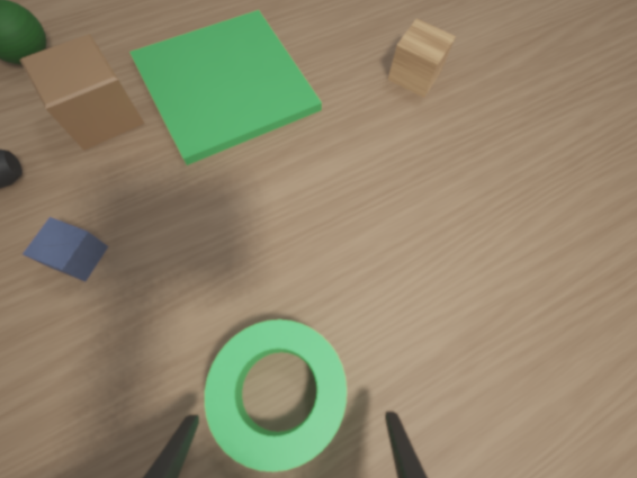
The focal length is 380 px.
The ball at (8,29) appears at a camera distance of 20.3 cm.
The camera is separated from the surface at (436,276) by 18.5 cm.
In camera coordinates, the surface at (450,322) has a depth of 17.7 cm.
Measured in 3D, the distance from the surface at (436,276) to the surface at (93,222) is 17.1 cm.
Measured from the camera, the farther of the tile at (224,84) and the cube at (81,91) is the tile.
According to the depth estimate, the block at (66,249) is 16.5 cm from the camera.
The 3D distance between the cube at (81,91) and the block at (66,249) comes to 7.3 cm.
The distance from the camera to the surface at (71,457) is 15.3 cm.
